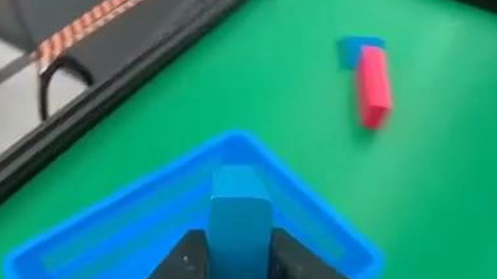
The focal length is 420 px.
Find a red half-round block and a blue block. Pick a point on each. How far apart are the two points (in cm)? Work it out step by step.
Red half-round block: at (370, 73), depth ≈ 33.0 cm
Blue block: at (240, 226), depth ≈ 9.1 cm
Difference in the image plane ≈ 16.0 cm
Depth difference = 33.0 − 9.1 = 23.9 cm
Total distance = √(difference in the image plane² + depth difference²) = √(16.0² + 23.9²) = 28.8 cm
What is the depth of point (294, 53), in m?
0.381
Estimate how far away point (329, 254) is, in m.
0.225
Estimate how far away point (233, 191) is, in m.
0.097
